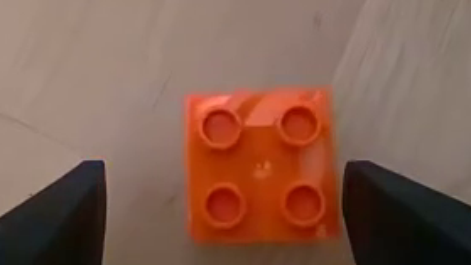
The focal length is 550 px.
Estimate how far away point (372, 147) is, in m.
0.129
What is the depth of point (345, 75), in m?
0.132
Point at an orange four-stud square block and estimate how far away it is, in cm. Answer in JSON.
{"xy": [262, 189], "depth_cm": 11.1}
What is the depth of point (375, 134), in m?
0.130
